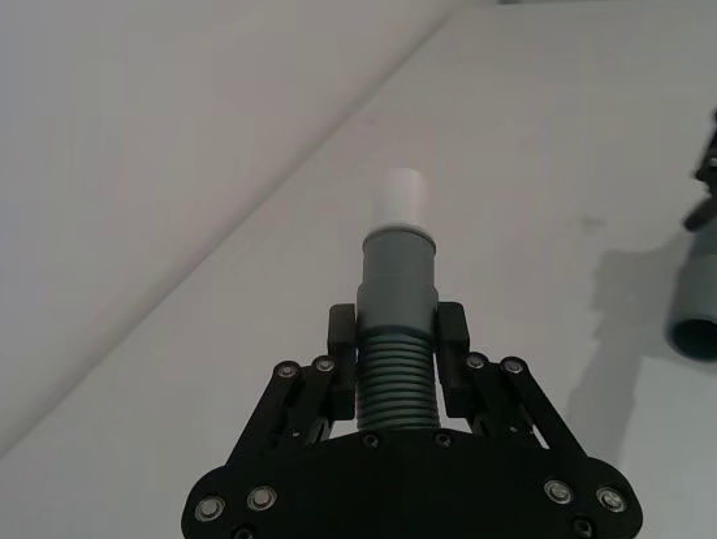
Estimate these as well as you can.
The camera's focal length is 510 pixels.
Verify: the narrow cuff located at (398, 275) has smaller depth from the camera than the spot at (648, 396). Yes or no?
yes
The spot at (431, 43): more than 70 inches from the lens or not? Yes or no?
no
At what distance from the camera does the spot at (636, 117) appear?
17.4 inches
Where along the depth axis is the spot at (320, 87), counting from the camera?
20.8 inches
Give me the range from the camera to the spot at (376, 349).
6.2 inches
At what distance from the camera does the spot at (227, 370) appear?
13.9 inches
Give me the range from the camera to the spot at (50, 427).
13.7 inches
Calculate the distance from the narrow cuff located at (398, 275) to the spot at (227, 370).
8.6 inches
